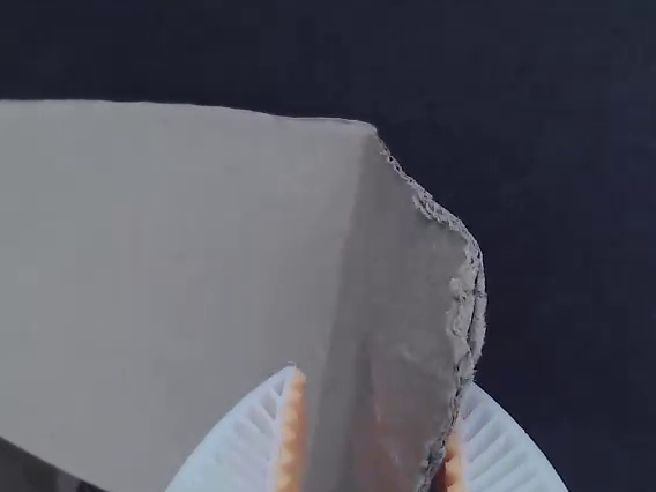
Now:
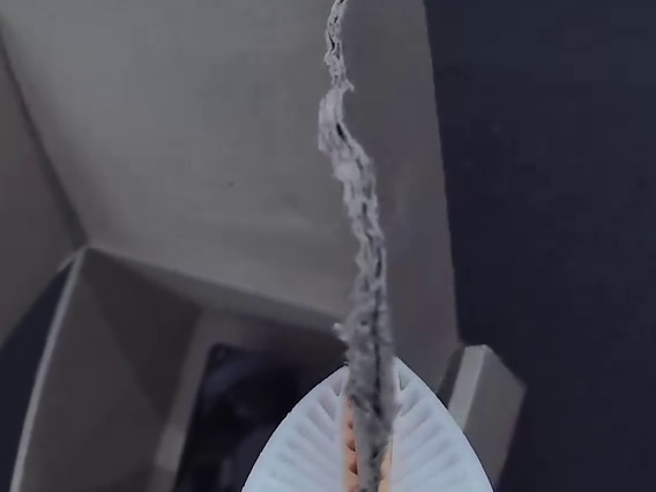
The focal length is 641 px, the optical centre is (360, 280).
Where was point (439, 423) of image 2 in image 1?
moved
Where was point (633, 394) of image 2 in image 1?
out of view
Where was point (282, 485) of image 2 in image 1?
moved
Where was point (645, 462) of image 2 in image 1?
out of view
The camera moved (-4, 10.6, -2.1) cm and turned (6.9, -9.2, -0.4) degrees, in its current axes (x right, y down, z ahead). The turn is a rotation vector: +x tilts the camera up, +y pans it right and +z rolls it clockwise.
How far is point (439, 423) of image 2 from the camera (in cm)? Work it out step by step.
Match in image 1: it moved, so can't triangulate
Depth ~ 12.3 cm
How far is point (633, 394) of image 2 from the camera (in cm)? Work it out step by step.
Match in image 1: out of view, so can't triangulate
Depth ~ 24.0 cm
